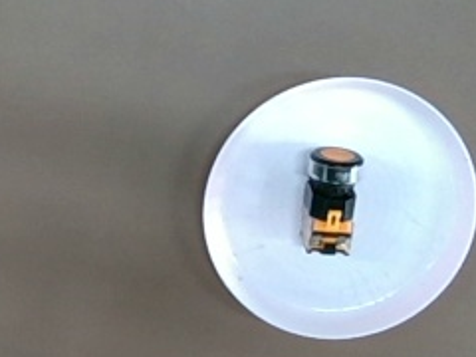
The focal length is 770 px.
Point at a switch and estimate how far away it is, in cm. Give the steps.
Location: (334, 197)
Edge pixels: (325, 252), (337, 148)
Size in the image = sqrt((337 - 325)^2 + (252 - 148)^2) = 105 px
Physical size ≈ 7.0 cm
Distance from the camera = focal length * physical size / size in the image = 770 * 7.0 / 105 = 51.3 cm
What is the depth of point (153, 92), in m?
0.529
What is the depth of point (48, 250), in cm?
56.0
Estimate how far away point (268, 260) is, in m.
0.550
